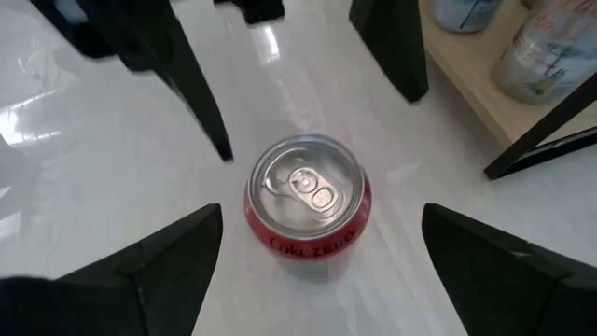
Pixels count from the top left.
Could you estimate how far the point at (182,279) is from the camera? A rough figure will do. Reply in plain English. From where the picture was taken, the point at (182,279) is about 73 mm away.
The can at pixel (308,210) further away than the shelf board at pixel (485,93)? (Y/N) N
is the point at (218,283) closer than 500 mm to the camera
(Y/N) Y
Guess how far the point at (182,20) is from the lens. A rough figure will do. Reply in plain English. The depth of the point at (182,20) is 406 mm.
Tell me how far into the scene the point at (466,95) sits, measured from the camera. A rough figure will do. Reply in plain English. The camera is separated from the point at (466,95) by 263 mm.
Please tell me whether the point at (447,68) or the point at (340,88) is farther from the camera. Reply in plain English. Seen from the camera, of the point at (447,68) and the point at (340,88) the further one is the point at (340,88).
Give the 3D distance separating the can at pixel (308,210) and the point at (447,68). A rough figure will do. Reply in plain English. The real-world distance between the can at pixel (308,210) and the point at (447,68) is approximately 219 mm.
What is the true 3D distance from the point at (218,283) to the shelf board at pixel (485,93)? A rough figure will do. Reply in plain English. The direct distance between the point at (218,283) and the shelf board at pixel (485,93) works out to 271 mm.
